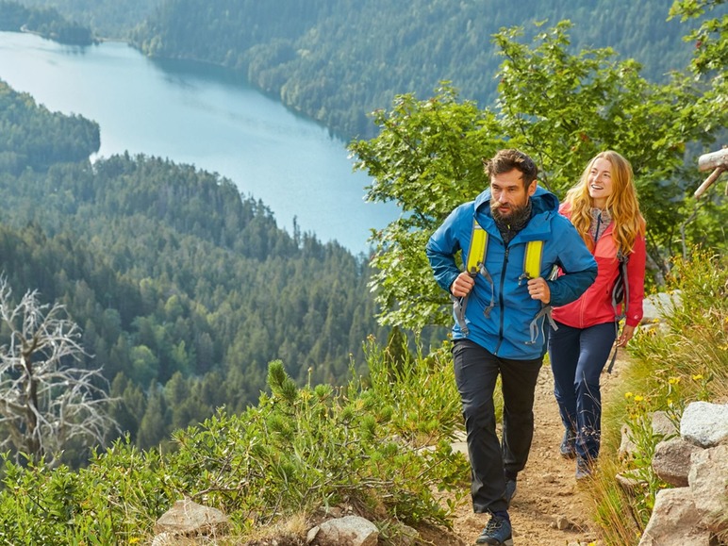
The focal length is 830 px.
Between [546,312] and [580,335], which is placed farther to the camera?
[580,335]

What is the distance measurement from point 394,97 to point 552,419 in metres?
5.99

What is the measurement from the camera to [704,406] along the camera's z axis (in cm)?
339

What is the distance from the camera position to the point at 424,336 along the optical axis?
71.1 m

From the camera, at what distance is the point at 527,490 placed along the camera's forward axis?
4684mm

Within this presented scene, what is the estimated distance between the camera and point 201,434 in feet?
13.5

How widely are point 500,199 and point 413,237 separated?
7.26 meters

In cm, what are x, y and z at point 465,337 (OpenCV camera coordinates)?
(46, 29, 372)

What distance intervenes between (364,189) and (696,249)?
6.52 meters

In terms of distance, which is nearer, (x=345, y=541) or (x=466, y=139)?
(x=345, y=541)

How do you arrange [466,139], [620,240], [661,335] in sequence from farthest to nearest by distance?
1. [466,139]
2. [661,335]
3. [620,240]

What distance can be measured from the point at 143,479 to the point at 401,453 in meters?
1.29

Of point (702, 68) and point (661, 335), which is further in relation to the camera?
point (702, 68)

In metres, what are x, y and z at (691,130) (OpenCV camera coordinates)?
(4.16, -1.81, 10.52)

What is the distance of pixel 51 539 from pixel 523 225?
9.19ft

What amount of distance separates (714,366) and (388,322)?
7.29m

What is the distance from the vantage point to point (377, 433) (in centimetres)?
407

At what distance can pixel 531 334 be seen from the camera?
3.62 meters

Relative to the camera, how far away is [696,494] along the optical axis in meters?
2.89

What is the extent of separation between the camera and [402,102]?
35.8 feet

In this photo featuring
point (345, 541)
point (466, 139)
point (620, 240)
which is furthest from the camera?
point (466, 139)

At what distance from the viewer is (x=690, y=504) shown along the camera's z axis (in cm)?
299

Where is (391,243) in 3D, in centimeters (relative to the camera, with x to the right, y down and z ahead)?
(38, -40, 1121)
